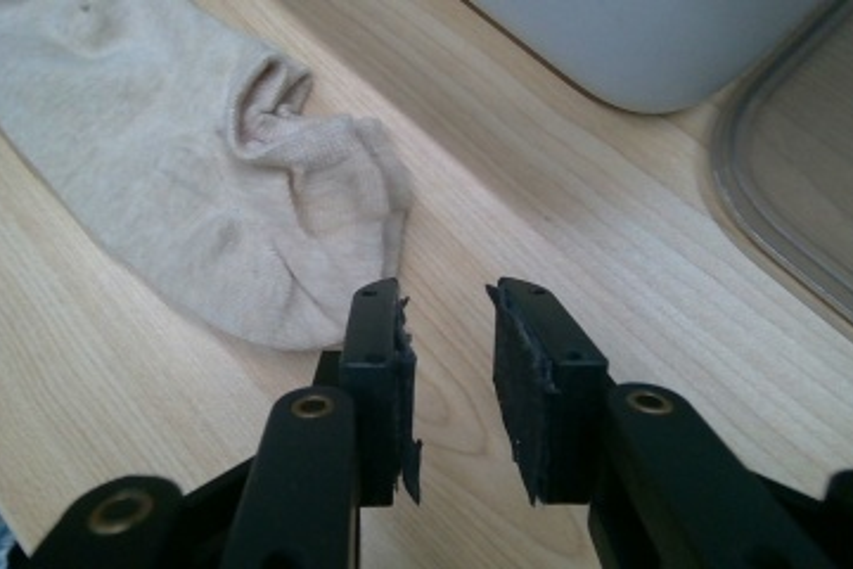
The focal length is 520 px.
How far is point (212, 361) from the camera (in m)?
0.159
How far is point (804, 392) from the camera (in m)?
0.143
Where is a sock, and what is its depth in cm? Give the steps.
Position in the image: (240, 195)
Edge pixels: (95, 239), (250, 38)
Size in the image = sqrt((250 - 95)^2 + (239 - 38)^2) = 254 px
Physical size: about 8.8 cm
Depth = focal length * physical size / size in the image = 520 * 8.8 / 254 = 18.0 cm
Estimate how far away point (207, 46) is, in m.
0.185
